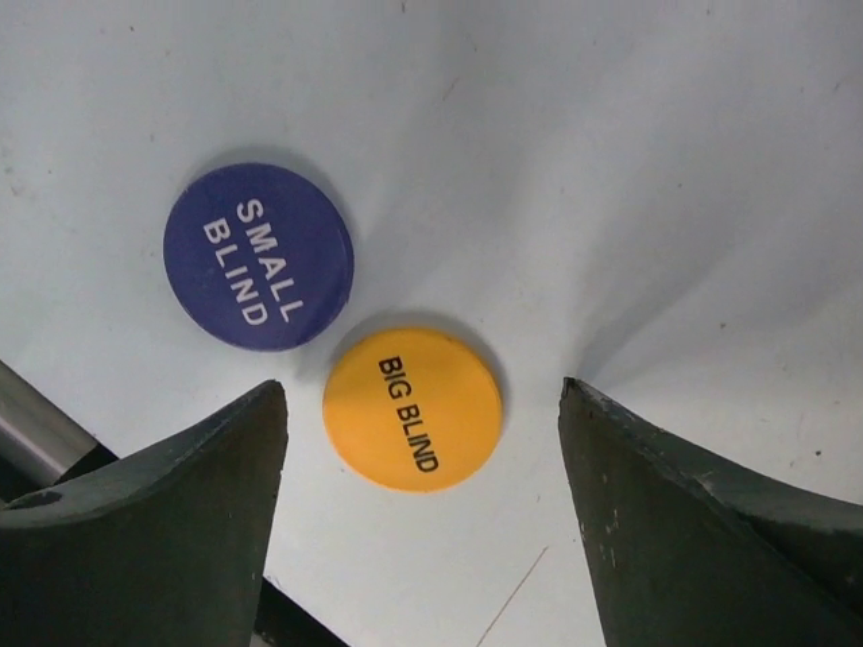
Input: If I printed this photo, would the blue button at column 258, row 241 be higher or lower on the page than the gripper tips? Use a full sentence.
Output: The blue button at column 258, row 241 is higher in the photo.
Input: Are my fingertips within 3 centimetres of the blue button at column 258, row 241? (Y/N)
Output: N
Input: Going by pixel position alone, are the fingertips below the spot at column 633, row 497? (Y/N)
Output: N.
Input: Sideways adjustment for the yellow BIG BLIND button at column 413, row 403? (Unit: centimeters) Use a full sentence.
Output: Lining my fingers up with the yellow BIG BLIND button at column 413, row 403 takes a sideways move of 0.2 centimetres to the left.
